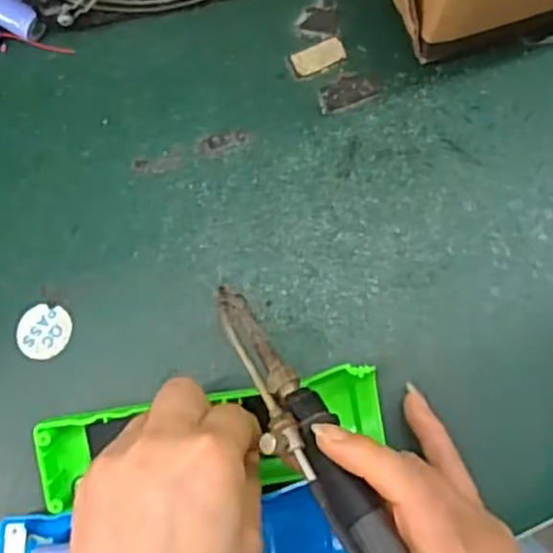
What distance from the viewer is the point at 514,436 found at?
1.102ft

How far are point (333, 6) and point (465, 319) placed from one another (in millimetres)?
191

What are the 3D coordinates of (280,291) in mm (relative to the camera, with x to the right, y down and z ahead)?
(2, 7, 359)

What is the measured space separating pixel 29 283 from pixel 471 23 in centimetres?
25.7

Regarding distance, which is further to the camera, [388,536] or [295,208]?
[295,208]

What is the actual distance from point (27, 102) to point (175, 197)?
104mm

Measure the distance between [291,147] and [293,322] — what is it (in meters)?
0.094

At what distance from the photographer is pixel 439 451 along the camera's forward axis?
1.030 ft

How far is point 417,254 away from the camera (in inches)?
14.08

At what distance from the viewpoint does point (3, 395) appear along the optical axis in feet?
1.176

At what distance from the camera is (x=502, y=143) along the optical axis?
0.364 m

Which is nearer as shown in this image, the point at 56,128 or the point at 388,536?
the point at 388,536

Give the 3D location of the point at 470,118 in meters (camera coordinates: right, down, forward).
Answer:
(0.106, -0.086, 0.368)

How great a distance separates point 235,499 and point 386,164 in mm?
189

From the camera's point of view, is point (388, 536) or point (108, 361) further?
point (108, 361)

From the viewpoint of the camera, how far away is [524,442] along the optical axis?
0.335 m

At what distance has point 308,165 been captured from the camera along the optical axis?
370 mm

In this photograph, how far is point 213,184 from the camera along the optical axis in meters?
0.372

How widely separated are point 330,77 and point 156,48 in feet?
0.337

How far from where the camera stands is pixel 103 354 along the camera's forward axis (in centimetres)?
36.2

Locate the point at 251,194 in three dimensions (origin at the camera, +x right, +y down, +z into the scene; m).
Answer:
(-0.013, -0.045, 0.370)
